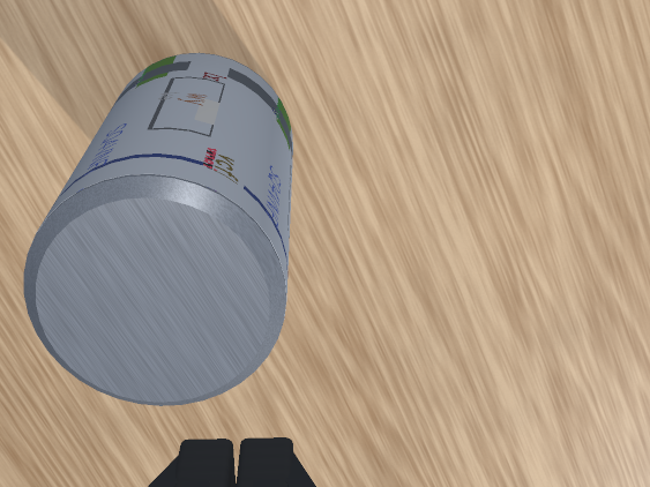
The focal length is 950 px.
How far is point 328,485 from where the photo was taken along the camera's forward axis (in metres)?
0.415

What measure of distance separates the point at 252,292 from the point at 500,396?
0.192m

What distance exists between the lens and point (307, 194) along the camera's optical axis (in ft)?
1.166

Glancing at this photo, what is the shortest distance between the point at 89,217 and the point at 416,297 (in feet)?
0.584

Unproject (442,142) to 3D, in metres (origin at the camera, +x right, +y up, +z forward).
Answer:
(0.043, 0.037, 0.347)

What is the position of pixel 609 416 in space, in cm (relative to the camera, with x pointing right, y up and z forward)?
(11.8, -7.2, 40.1)

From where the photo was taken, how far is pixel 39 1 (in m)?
0.323

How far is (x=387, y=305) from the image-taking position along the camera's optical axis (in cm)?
37.6

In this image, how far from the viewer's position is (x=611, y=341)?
0.385 meters

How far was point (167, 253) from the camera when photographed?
229mm

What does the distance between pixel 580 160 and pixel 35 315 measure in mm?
207

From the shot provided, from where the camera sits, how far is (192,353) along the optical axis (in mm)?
242

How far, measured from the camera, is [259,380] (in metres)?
0.391
